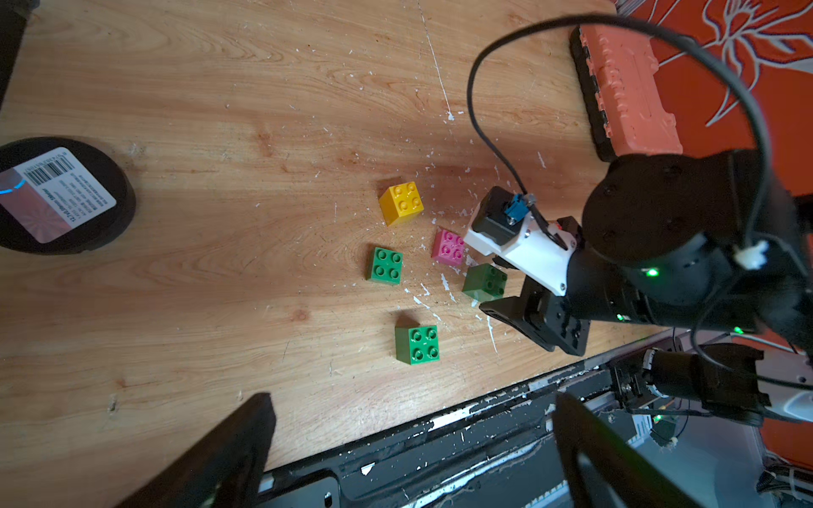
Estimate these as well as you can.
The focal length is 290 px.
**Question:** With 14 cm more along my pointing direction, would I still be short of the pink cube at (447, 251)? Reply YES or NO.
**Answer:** YES

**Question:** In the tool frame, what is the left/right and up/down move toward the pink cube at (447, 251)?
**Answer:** 4.2 cm to the right; 6.5 cm down

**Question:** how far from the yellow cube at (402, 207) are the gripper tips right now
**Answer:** around 21.8 cm

